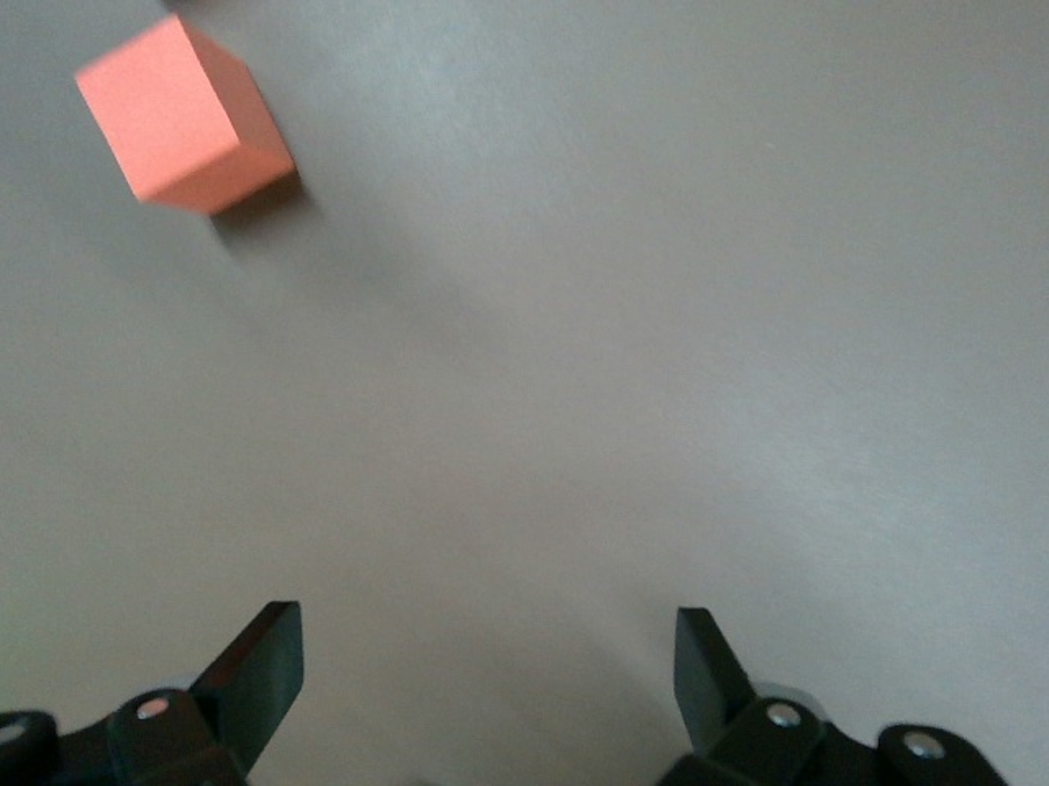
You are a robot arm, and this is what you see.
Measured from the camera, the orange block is 11.5 inches away.
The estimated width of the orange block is 3.1 inches.
